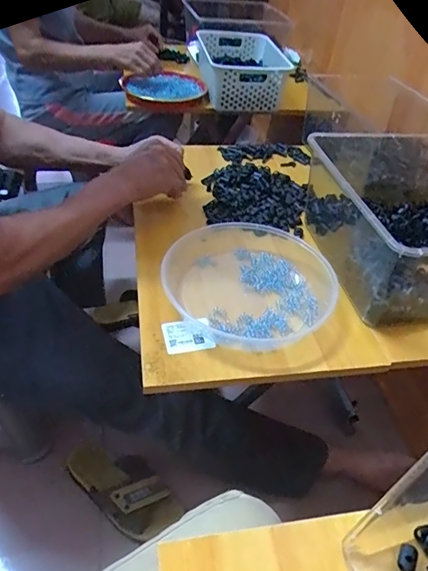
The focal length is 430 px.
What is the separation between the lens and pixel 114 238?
1184 millimetres

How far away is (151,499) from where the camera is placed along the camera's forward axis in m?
0.822

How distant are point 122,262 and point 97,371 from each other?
46.1cm

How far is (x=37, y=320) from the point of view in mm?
718

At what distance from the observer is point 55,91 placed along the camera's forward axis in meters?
1.245

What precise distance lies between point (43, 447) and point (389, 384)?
0.751 metres

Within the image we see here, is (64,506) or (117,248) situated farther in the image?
(117,248)

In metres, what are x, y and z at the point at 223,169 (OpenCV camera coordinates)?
(0.018, -0.233, 0.874)

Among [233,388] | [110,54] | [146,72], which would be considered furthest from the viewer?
[110,54]

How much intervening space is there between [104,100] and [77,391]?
0.939 m

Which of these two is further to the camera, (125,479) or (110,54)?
(110,54)

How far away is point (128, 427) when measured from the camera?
907 millimetres

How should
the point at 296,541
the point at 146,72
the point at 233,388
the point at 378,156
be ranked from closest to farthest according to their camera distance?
the point at 296,541, the point at 378,156, the point at 233,388, the point at 146,72

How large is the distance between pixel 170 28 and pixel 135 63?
973 mm

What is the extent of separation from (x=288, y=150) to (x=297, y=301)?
49.2 centimetres

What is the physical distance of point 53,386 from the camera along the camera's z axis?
80.5cm

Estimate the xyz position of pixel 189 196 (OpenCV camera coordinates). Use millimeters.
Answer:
(-44, -162, 784)

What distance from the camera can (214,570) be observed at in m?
0.352

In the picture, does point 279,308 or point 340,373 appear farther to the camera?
point 279,308

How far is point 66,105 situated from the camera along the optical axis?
4.396ft

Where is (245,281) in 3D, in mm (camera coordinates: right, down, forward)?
(46, -5, 621)

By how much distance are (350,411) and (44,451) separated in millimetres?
666

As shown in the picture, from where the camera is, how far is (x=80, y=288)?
109.4 centimetres
